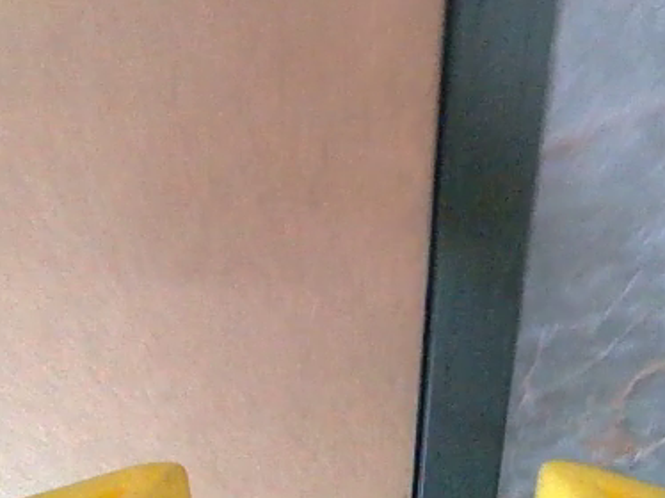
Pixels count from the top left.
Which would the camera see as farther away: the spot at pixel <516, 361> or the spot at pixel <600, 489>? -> spot at pixel <516, 361>
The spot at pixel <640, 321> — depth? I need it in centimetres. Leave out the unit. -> 13.5
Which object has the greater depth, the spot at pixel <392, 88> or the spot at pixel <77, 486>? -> spot at pixel <392, 88>
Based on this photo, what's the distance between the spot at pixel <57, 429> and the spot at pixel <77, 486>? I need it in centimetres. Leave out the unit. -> 6.6
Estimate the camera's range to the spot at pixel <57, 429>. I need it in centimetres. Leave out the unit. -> 14.4
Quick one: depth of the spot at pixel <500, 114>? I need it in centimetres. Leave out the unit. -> 11.5
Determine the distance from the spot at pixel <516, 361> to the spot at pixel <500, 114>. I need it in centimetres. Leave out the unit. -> 5.2
